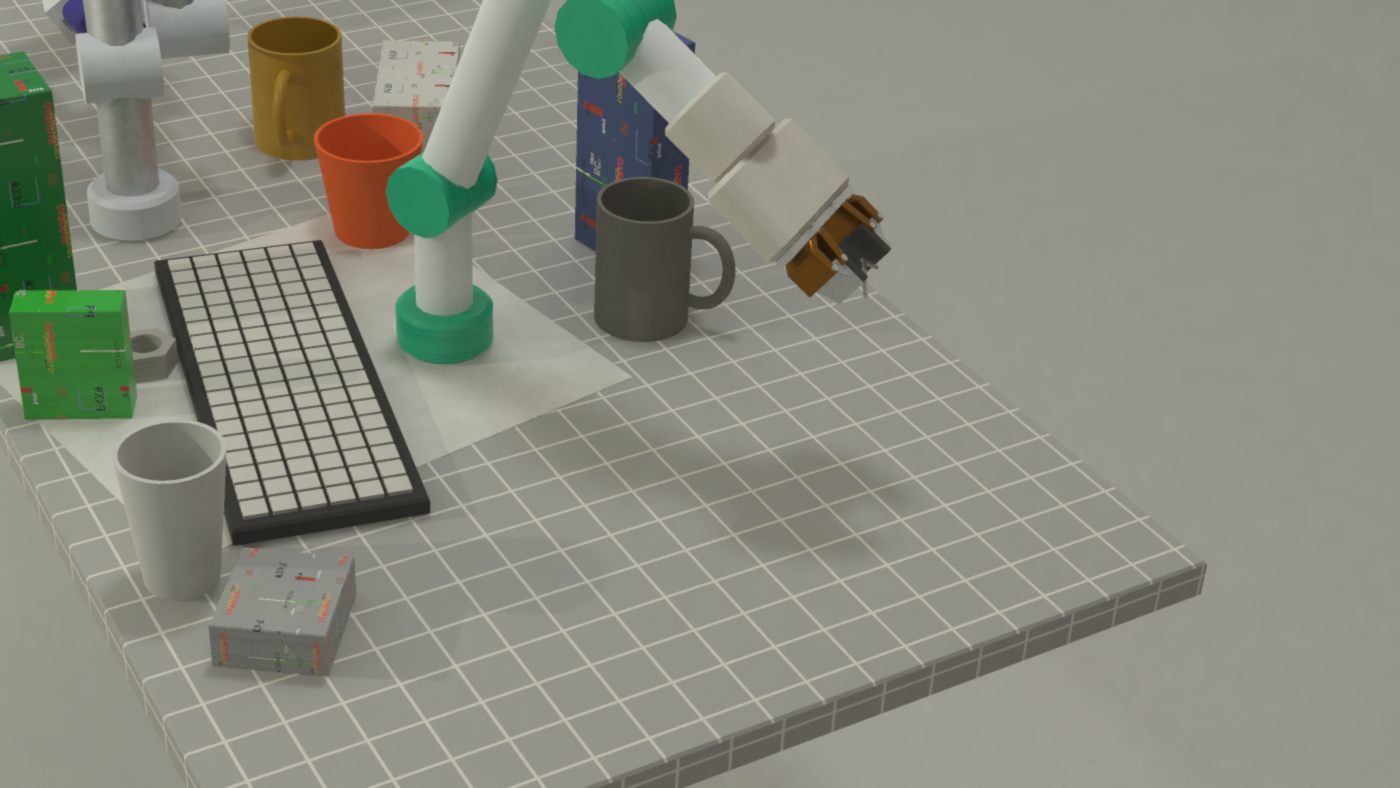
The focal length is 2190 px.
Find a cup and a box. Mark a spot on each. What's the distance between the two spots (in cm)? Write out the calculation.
Cup: at (364, 174), depth ≈ 168.9 cm
Box: at (283, 611), depth ≈ 131.3 cm
Gap in the image plane ≈ 30.0 cm
Depth gap = 168.9 − 131.3 = 37.6 cm
Distance = √(gap in the image plane² + depth gap²) = √(30.0² + 37.6²) = 48.1 cm
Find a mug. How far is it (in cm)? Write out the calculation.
Location: (650, 259)
Edge pixels: (663, 339), (667, 180)
Size in pixels = √((667 − 663)² + (339 − 180)²) = 159 px
True size ≈ 12.0 cm
Depth = focal length × true size / size in pixels = 2190 × 12.0 / 159 = 165.3 cm
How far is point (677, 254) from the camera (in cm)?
161.4
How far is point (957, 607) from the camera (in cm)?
139.8
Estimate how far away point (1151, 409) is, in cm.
287.0
